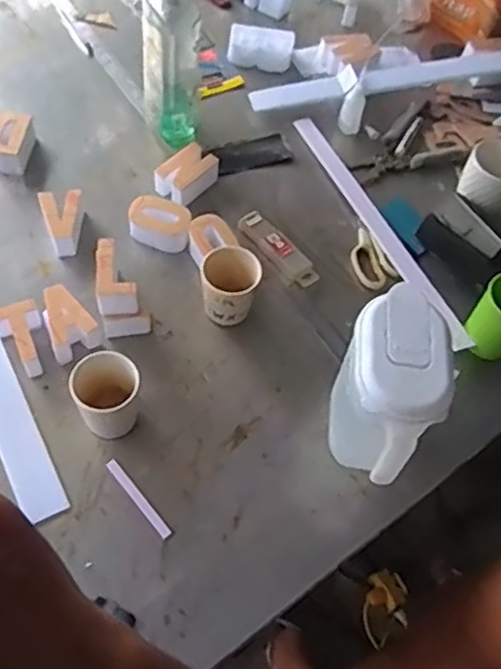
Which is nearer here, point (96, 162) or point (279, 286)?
point (279, 286)

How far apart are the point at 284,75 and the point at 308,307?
1.636ft

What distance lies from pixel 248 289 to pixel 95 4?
2.455 ft

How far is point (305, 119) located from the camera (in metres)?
1.064

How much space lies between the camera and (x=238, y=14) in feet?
4.021

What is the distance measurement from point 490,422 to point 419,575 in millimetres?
789

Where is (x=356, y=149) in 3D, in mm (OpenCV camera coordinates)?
(168, -296, 1057)

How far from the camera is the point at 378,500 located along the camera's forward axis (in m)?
0.748

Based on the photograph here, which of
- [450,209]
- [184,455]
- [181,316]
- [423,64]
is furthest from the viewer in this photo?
[423,64]

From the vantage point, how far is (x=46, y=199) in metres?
0.896

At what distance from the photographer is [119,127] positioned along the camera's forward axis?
1034mm

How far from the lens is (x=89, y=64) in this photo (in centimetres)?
109.1

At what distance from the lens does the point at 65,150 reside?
996mm

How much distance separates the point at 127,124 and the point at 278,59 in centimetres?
29.6

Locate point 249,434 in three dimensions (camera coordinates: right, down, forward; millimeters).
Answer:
(-3, 120, 782)

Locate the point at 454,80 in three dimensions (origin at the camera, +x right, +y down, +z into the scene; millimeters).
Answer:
(351, -441, 1153)

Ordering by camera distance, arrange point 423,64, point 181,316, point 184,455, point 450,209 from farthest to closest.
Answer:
1. point 423,64
2. point 450,209
3. point 181,316
4. point 184,455

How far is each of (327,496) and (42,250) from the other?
506mm

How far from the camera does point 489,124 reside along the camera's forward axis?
1.107m

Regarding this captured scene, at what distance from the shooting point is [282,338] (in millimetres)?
857

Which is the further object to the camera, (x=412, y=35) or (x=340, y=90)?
(x=412, y=35)

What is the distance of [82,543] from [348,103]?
2.525 feet

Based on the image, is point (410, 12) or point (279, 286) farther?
point (410, 12)
